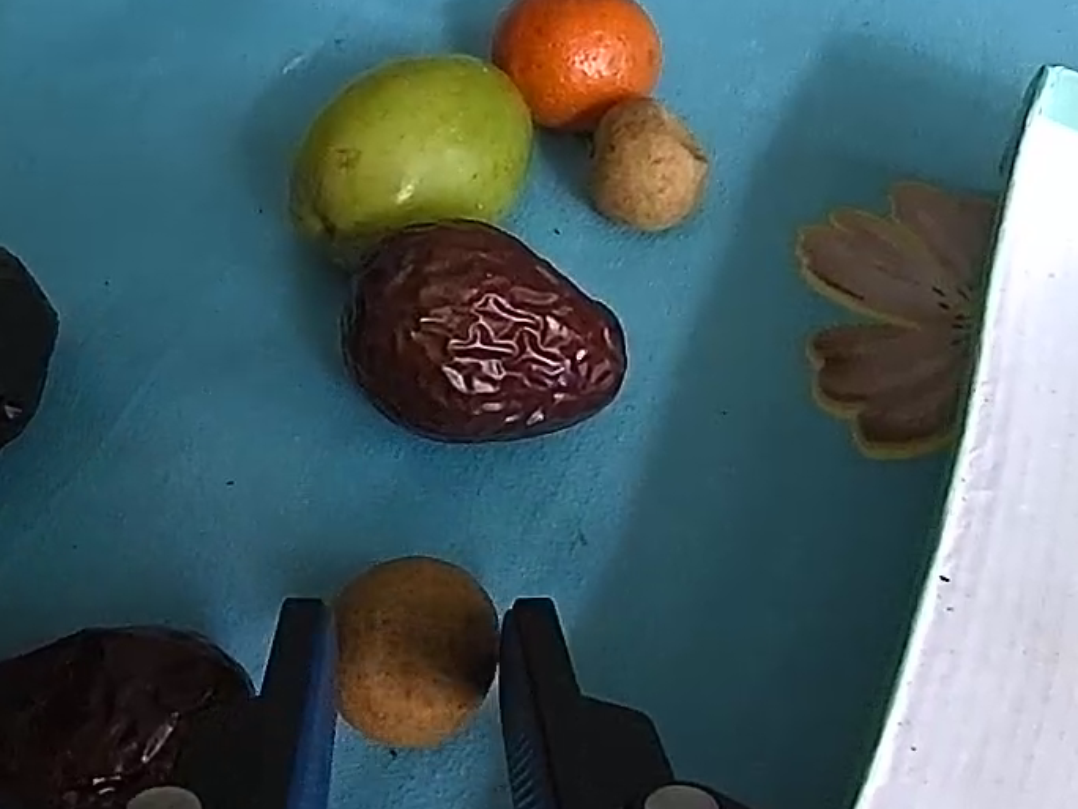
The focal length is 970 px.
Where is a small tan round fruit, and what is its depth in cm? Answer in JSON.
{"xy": [416, 631], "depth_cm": 12.3}
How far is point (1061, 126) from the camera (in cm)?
15.7
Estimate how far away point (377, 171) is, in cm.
16.2
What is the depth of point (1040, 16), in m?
0.207
